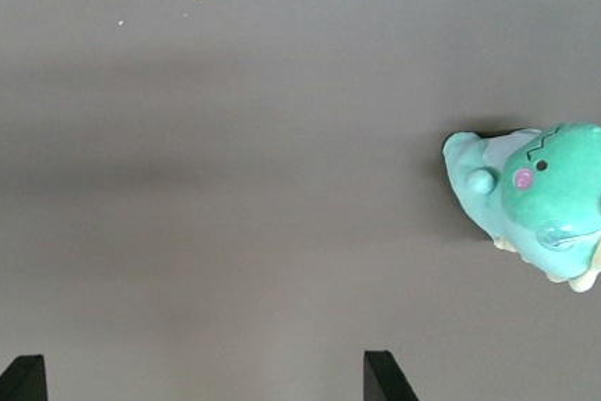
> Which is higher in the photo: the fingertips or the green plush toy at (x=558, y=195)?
The green plush toy at (x=558, y=195).
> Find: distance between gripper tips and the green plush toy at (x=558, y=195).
0.34 meters.
